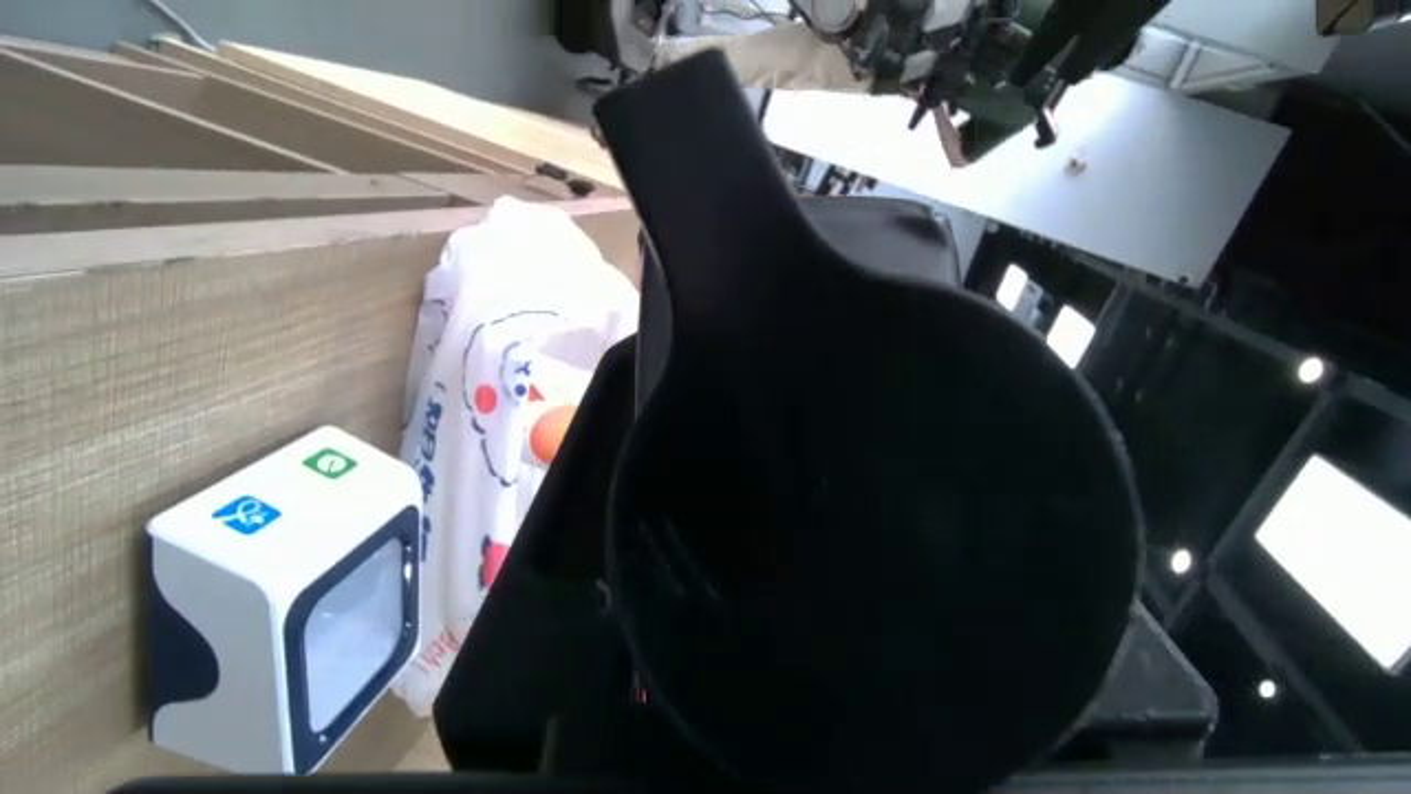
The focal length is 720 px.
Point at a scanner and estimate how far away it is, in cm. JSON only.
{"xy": [289, 618], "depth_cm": 25.6}
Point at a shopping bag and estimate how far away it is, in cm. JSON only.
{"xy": [519, 331], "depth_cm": 36.0}
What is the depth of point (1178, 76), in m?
3.403
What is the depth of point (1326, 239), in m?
3.314
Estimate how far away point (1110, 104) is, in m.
3.585
